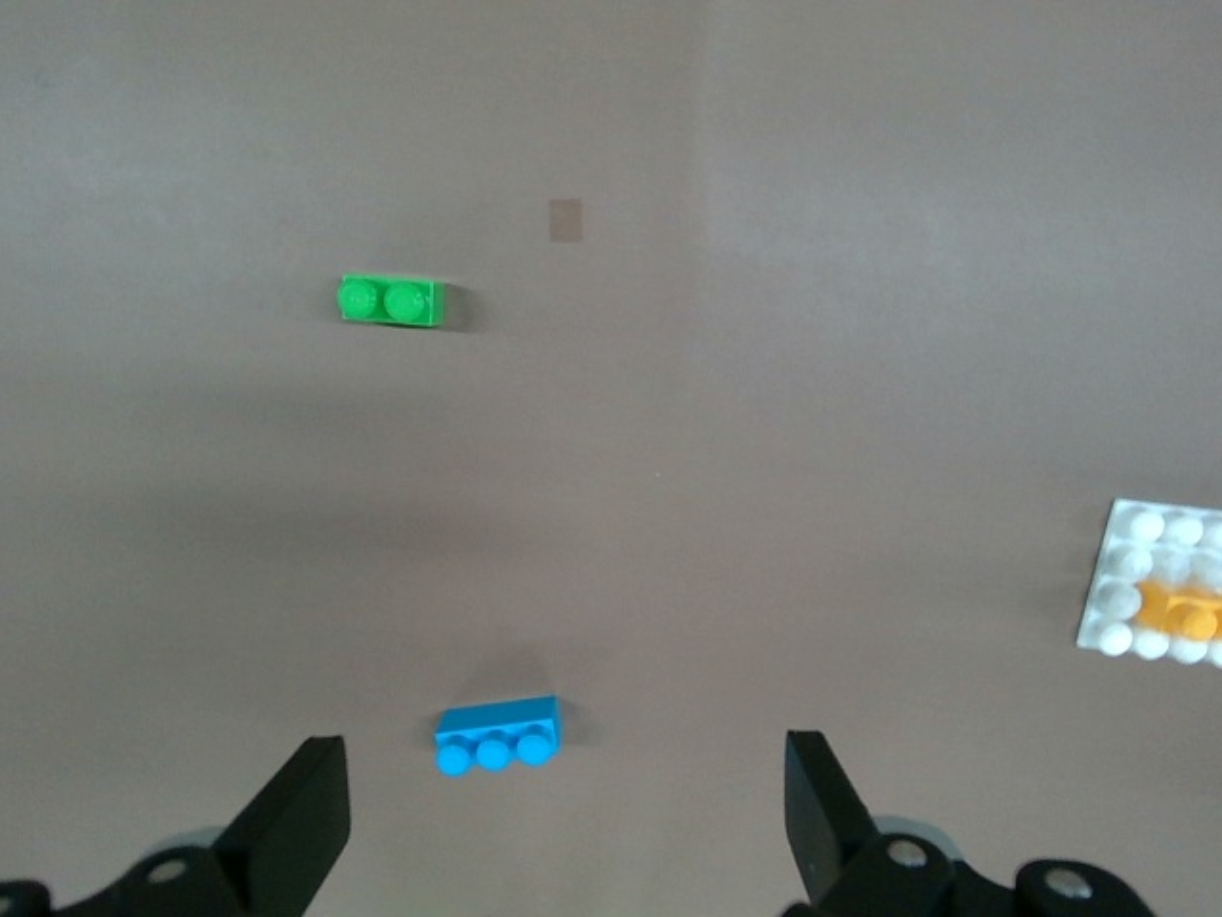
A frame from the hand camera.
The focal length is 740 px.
Which way should a virtual pan shift the view, right or left, so that the green brick @ x=384, y=300 drifts toward the centre? Answer: left
Pulling the green brick @ x=384, y=300 to centre it in the picture: is the trailing edge its right or left side? Answer: left
